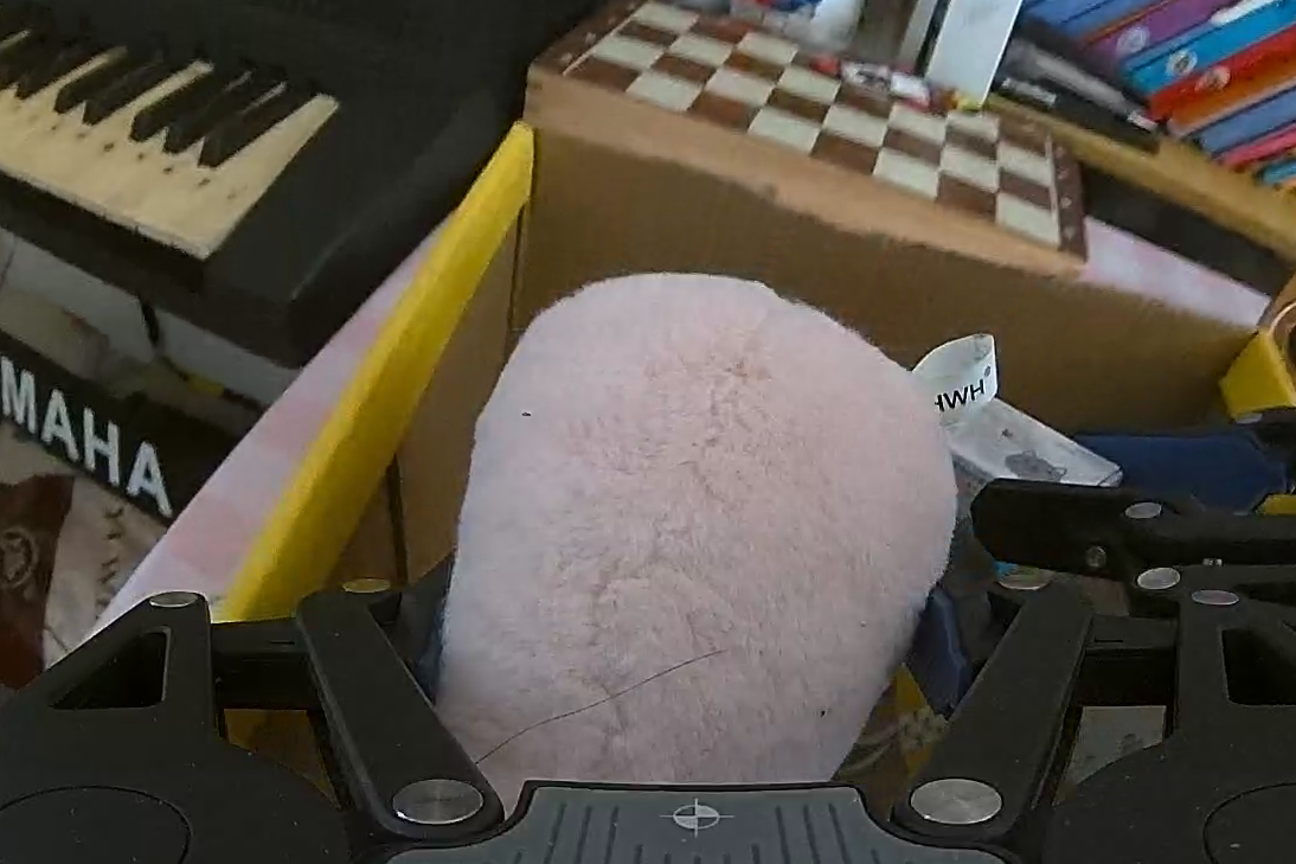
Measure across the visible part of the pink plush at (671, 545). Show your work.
Actual size ≈ 6.4 cm
Opposite edges: (460, 513), (934, 585)
Size in pixels = √((934 - 460)² + (585 - 513)²) = 479 px
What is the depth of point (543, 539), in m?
0.102
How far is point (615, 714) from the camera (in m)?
0.095
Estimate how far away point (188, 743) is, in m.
0.061
